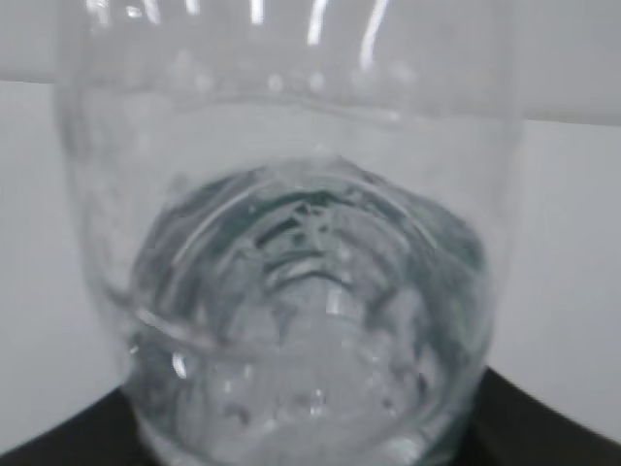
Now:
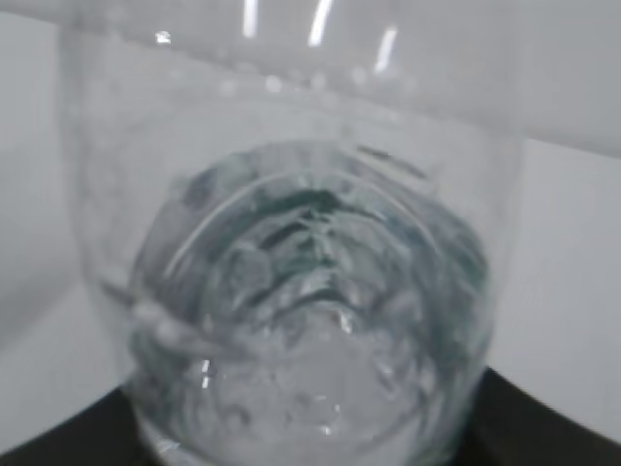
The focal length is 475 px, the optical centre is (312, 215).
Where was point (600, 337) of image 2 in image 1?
[558, 289]
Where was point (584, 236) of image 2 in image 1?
[523, 194]
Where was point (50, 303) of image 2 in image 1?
out of view
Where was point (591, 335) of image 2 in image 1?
[548, 289]
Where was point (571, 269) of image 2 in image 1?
[515, 227]
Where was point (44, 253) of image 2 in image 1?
out of view
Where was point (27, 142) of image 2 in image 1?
out of view
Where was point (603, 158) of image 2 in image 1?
[528, 120]
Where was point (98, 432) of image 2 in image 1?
on the gripper
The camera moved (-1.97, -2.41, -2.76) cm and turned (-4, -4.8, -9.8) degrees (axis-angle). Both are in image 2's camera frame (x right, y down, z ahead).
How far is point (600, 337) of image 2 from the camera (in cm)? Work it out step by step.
In image 1: (558, 289)
Lens distortion: small
Without the rotation = (558, 289) rotated by (4, 4.8, 9.8) degrees = (593, 304)
Shift in y = 304 - 337 = -33 px
Pixels from centre = 304 - 215 = 89 px
Depth = (focal length * move down - pixels from centre * move ahead) / shift = (475 * (-2.41) - 89 * (-2.76)) / (-33) = (-1144.75 - (-245.64)) / (-33) = -899.11 / (-33) = 27.2 cm
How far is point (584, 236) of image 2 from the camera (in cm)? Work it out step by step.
In image 1: (523, 194)
Lens distortion: small
Without the rotation = (523, 194) rotated by (4, 4.8, 9.8) degrees = (577, 201)
Shift in y = 201 - 236 = -35 px
Pixels from centre = 201 - 215 = -14 px
Depth = (focal length * move down - pixels from centre * move ahead) / shift = (475 * (-2.41) - (-14) * (-2.76)) / (-35) = (-1144.75 - 38.64) / (-35) = -1183.39 / (-35) = 33.8 cm
